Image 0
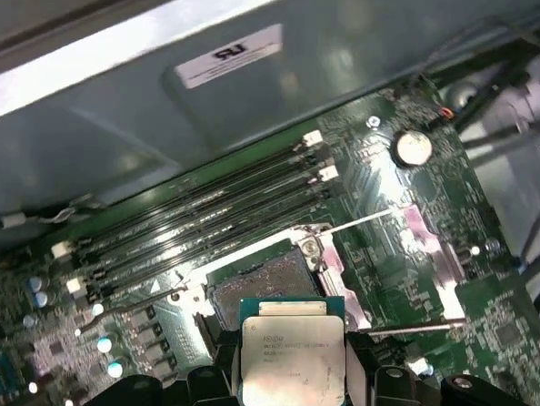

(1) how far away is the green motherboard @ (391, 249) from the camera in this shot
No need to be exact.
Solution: I'd say 0.21 m.
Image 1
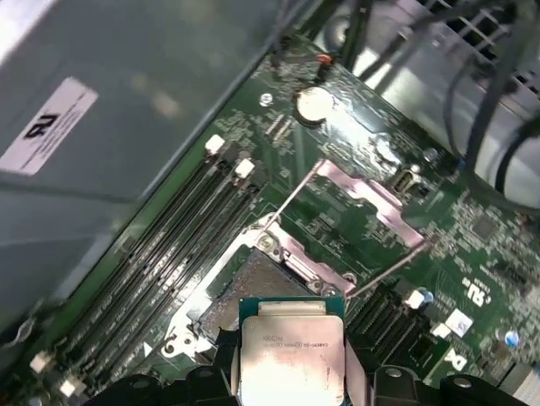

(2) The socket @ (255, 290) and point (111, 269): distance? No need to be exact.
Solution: My estimate is 0.08 m.
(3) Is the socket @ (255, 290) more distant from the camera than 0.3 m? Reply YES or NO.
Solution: NO
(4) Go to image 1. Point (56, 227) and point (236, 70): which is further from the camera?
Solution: That would be point (236, 70).
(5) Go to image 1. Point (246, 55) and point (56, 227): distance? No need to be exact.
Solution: My estimate is 0.12 m.
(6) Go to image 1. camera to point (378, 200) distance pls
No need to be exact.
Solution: I'd estimate 0.21 m.
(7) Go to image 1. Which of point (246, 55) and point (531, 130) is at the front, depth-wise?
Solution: The closer one is point (246, 55).
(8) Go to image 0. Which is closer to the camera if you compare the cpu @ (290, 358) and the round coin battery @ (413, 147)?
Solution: Closer: the cpu
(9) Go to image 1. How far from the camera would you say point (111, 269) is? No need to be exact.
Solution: I'd estimate 0.21 m.
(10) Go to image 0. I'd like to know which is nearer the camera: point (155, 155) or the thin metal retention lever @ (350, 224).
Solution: Looks like point (155, 155).
